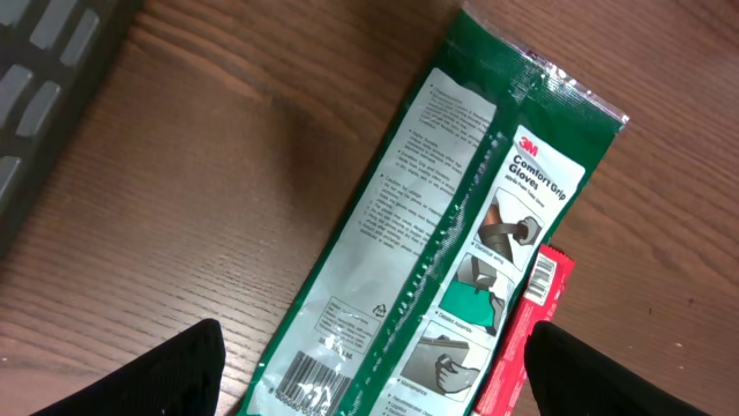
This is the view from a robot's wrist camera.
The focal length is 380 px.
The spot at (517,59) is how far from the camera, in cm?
~24.9 centimetres
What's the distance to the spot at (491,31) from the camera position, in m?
~0.252 metres
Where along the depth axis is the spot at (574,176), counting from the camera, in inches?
~10.2 inches
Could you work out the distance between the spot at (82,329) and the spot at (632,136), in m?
~0.389 metres
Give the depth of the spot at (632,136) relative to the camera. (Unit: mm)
~282 millimetres
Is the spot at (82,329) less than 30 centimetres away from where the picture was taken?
yes
